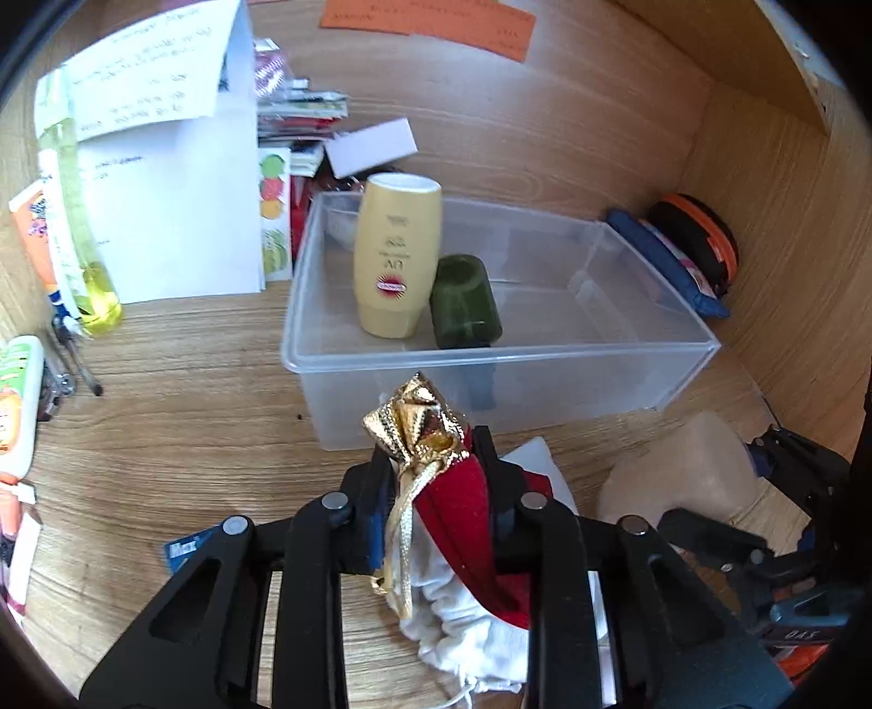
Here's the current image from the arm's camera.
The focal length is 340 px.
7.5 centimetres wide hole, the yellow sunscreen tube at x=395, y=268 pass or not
yes
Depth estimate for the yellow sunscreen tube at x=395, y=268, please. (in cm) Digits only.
17.9
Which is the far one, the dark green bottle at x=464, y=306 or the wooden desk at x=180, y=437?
dark green bottle
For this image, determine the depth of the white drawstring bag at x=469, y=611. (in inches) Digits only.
3.7
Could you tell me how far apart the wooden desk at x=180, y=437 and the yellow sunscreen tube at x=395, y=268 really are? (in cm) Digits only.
15.6
